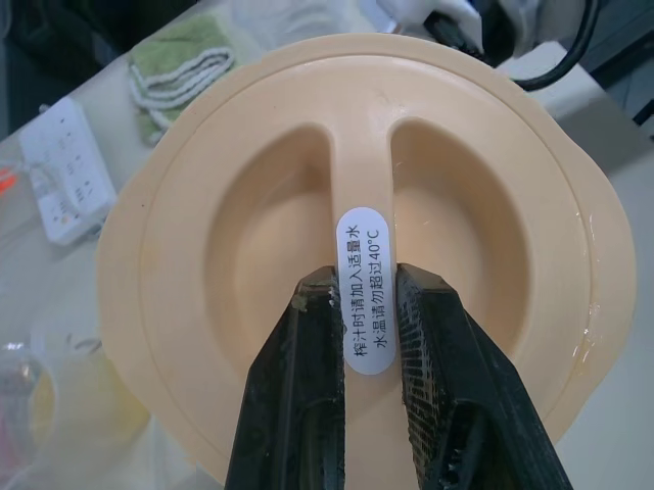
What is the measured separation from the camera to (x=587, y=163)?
0.109 meters

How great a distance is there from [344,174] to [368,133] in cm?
1.4

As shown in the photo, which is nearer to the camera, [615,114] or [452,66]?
[452,66]

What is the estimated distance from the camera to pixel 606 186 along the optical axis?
10.8 centimetres

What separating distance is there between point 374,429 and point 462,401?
44 mm

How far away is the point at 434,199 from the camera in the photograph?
0.121 meters

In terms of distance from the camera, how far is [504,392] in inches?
2.42

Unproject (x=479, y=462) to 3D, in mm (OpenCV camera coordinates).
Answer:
(24, 34, 61)

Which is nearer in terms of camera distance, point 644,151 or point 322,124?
point 322,124

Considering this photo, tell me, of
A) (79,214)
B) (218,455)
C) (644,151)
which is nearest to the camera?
(218,455)

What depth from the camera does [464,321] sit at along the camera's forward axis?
72mm

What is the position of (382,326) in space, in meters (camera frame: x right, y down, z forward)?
(0.014, 0.020, 0.099)

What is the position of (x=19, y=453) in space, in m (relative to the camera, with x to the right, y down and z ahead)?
(-0.244, 0.166, 0.317)

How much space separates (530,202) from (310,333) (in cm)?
7.3

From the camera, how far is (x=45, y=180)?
18.93 inches

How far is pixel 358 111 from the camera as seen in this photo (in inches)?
4.37

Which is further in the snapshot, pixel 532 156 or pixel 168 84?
pixel 168 84

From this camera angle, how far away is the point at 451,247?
0.119 m

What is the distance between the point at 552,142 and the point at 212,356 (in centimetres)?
10.8

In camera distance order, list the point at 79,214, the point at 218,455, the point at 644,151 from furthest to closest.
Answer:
the point at 79,214 > the point at 644,151 > the point at 218,455

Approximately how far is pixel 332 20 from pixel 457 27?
0.264 meters

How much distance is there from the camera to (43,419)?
0.319m
